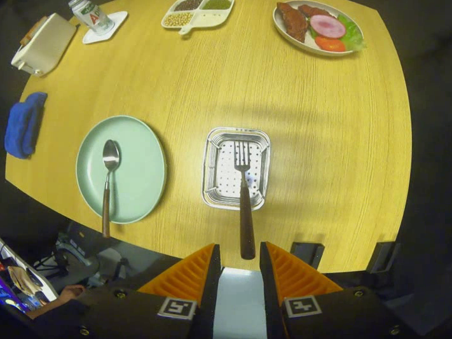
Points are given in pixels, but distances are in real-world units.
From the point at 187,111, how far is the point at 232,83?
0.319 ft

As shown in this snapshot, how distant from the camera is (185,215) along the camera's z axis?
1.126 feet

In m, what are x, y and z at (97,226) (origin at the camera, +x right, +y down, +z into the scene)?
(-0.278, 0.140, 0.373)

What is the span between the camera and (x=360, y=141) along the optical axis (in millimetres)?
299

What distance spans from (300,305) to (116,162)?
0.380m

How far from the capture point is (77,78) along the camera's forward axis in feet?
1.299

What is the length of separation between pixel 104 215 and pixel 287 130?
36.0cm

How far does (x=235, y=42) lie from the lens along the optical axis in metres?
0.345

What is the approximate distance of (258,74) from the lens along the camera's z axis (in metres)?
0.334

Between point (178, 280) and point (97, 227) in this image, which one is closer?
point (178, 280)

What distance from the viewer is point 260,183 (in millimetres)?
312

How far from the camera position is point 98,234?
86.1 centimetres

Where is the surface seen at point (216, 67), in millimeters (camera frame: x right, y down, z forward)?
(-20, -217, 346)

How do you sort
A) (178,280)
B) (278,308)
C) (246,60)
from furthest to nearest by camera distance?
(246,60) → (178,280) → (278,308)

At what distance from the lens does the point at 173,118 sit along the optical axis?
353mm

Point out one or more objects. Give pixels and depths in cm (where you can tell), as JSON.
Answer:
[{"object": "wooden table", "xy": [320, 119], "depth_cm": 31.3}, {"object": "green plate", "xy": [142, 183], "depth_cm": 35.2}, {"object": "wire cutlery holder", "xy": [213, 147]}]

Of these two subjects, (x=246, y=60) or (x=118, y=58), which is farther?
(x=118, y=58)

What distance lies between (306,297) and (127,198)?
0.363 metres
